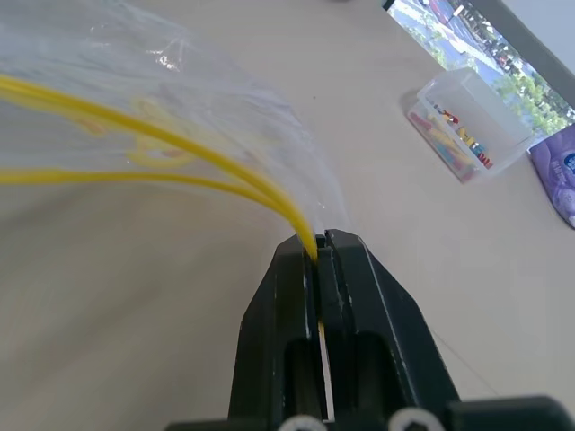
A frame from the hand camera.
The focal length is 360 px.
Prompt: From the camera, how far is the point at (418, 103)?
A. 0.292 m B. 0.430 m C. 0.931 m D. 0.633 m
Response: A

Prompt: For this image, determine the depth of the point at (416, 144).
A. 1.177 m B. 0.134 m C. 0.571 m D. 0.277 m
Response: D

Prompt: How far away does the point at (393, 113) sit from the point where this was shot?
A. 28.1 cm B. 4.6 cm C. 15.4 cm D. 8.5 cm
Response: A

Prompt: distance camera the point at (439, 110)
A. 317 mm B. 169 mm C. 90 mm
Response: A

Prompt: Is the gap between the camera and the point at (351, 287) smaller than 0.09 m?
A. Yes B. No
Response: A

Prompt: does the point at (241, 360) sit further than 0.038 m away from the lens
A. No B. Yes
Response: B

